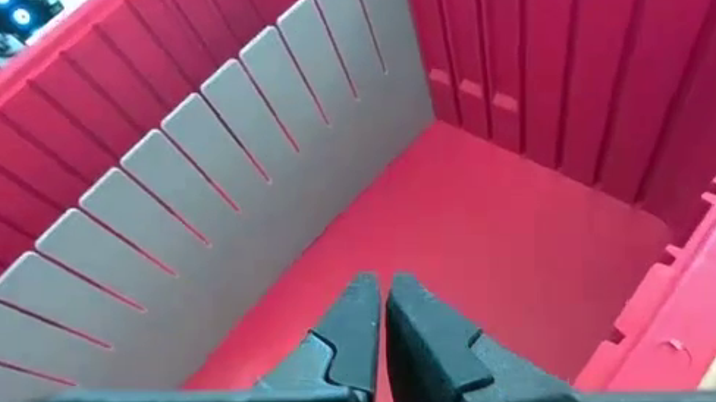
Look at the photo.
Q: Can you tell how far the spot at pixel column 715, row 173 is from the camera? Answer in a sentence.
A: Looking through the camera, the spot at pixel column 715, row 173 is about 28.5 cm away.
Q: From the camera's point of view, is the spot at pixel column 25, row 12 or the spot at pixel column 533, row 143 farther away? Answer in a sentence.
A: Comparing the spot at pixel column 533, row 143 with the spot at pixel column 25, row 12, the object at greater depth is the spot at pixel column 25, row 12.
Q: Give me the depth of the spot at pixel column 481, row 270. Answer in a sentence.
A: The depth of the spot at pixel column 481, row 270 is 37.2 cm.
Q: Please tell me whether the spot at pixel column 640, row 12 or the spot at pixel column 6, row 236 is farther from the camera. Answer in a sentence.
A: As for the spot at pixel column 640, row 12 and the spot at pixel column 6, row 236, the farther away is the spot at pixel column 6, row 236.
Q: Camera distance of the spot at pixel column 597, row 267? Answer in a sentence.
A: Looking through the camera, the spot at pixel column 597, row 267 is about 34.7 cm away.
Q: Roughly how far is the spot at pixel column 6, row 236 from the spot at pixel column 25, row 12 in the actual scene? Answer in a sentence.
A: The straight-line distance between the spot at pixel column 6, row 236 and the spot at pixel column 25, row 12 is 248.8 cm.
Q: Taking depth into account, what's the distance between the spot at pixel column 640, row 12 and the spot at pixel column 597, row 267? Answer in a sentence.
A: The spot at pixel column 597, row 267 lies at a distance from the spot at pixel column 640, row 12 of about 17.9 cm.
